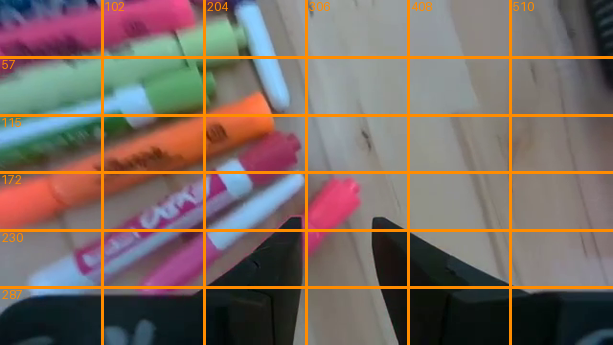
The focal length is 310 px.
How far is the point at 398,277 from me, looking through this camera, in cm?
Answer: 8.1
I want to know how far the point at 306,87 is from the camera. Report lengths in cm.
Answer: 16.1
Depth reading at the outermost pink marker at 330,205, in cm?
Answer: 14.6
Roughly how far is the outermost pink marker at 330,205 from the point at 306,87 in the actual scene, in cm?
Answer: 6.2
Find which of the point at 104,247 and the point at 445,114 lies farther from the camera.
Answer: point at 445,114
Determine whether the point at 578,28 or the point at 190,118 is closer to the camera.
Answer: point at 190,118
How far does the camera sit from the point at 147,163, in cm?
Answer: 13.1
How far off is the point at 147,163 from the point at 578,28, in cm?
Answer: 26.8
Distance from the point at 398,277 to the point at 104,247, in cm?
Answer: 11.4
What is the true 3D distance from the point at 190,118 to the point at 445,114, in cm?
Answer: 13.8
